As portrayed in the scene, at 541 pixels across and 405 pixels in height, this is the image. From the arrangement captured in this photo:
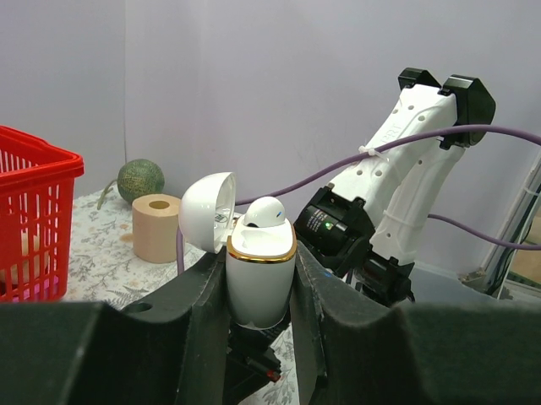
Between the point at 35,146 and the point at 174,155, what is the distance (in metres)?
0.488

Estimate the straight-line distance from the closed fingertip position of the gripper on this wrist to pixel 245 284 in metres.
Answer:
0.042

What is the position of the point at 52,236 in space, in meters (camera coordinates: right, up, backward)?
(-0.301, -0.044, -0.468)

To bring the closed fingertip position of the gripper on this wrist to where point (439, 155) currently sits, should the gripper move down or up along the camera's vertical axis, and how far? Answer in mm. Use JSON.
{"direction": "up", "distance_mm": 87}

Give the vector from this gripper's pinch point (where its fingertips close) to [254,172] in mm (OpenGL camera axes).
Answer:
(-25, 107, -747)

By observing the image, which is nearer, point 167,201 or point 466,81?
point 466,81

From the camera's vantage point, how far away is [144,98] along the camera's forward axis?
0.939 metres

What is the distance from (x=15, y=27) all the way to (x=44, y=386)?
85.6 cm

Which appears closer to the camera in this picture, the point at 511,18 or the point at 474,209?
the point at 511,18

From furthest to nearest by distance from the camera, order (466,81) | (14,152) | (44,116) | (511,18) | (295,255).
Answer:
(44,116), (511,18), (14,152), (466,81), (295,255)

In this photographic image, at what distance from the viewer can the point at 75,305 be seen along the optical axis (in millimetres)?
35

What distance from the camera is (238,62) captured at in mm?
809

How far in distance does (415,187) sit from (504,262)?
425 mm

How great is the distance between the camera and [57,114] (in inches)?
30.57

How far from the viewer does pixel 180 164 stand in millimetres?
973

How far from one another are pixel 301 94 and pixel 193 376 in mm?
787

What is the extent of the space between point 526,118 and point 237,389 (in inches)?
28.70

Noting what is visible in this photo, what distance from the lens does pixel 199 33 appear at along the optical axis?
81.9cm

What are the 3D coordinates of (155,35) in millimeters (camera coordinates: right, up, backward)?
(-285, 446, -862)

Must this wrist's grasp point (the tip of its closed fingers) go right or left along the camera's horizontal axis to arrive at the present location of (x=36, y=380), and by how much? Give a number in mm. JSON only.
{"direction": "left", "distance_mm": 19}

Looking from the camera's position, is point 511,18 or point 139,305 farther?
point 511,18

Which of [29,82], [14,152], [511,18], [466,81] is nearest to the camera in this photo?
[466,81]

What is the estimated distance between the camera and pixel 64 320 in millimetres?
33

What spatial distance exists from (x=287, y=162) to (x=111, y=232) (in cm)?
45.3

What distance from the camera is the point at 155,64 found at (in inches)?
35.02

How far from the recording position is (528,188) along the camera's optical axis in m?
0.676

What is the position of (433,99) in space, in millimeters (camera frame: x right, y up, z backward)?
(200, 126, -389)
